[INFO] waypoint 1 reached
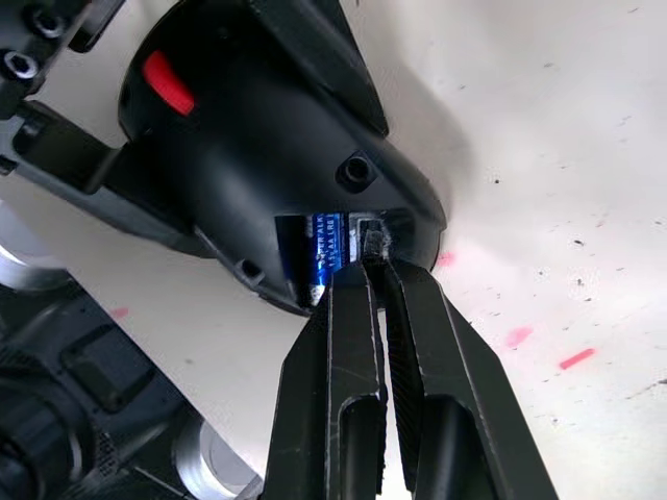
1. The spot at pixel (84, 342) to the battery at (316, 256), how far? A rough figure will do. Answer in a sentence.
It's about 29cm.
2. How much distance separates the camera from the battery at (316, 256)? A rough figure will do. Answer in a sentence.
Its depth is about 12cm.
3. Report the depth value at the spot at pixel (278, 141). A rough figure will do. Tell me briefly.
Roughly 10cm from the viewpoint.
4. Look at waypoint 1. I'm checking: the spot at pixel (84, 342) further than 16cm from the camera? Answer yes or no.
yes
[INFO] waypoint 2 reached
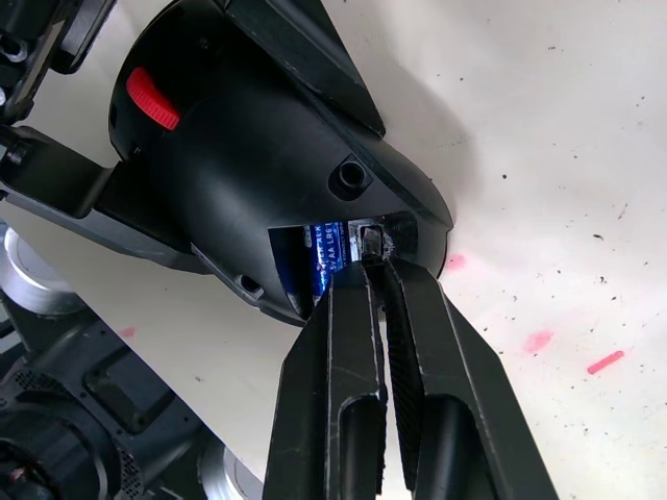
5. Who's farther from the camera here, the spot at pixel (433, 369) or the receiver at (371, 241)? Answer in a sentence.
That would be the receiver at (371, 241).
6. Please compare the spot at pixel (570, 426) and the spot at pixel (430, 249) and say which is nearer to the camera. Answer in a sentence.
The spot at pixel (430, 249) is the nearer one.
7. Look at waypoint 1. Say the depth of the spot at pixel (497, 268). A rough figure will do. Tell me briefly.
Roughly 13cm from the viewpoint.
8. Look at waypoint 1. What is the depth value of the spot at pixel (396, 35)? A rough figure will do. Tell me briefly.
Looks like 12cm.
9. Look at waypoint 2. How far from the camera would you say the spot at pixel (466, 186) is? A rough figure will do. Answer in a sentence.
It's roughly 12cm from the lens.
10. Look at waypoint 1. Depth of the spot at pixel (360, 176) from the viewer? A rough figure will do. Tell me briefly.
Depth: 10cm.
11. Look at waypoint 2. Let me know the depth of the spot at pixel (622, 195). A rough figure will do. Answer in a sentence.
That's 11cm.
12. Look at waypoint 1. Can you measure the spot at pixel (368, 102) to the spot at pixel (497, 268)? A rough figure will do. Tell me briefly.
Approximately 7cm.
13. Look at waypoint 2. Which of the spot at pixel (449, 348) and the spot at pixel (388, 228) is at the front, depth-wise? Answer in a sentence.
Pretty sure it's the spot at pixel (449, 348).
